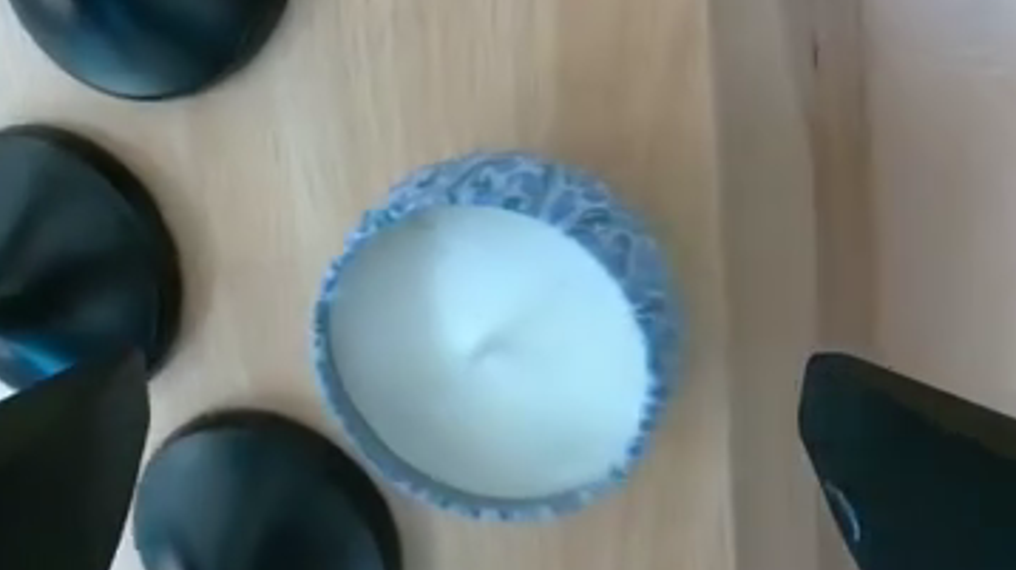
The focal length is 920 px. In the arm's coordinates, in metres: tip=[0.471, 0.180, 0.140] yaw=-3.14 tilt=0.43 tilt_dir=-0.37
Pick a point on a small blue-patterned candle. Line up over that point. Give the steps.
Small blue-patterned candle: pixel (492, 364)
Where the gripper would land: (555, 309)
Offset right in the image: about -0.011 m
Offset up in the image: about -0.011 m
Image right, in the arm's axes = (cos(yaw), sin(yaw)) = (cos(-3.14), sin(-3.14)) = (-1.000, -0.002)
Image up, in the arm's axes = (-sin(yaw), cos(yaw)) = (0.002, -1.000)
Move = offset right * image right + offset up * image up = -0.011 * (-1.000, -0.002) + (-0.011) * (0.002, -1.000) = (0.011, 0.011) m
Goal = tip + move = (0.471, 0.180) + (0.011, 0.011) = (0.482, 0.191) m
Length of the move = sqrt(0.011^2 + 0.011^2) = 0.016 m
Lined up before moving (within 0.02 m)? 0.016 < 0.02, so yes
